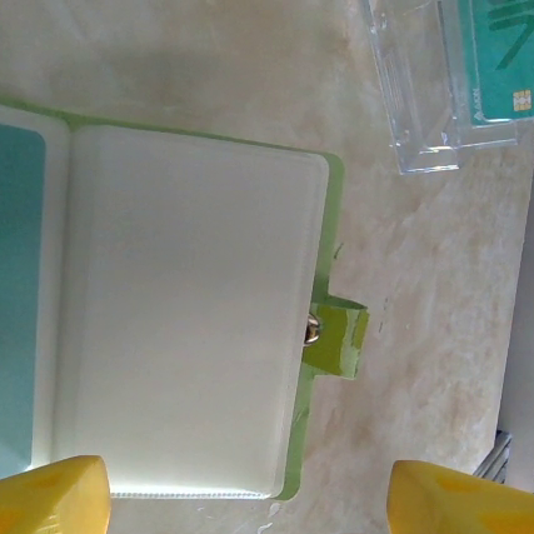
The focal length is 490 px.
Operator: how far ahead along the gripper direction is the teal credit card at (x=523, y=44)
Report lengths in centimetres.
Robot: 20.4 centimetres
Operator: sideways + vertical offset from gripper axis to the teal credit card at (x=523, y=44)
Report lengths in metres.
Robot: Right: 0.135 metres and up: 0.082 metres
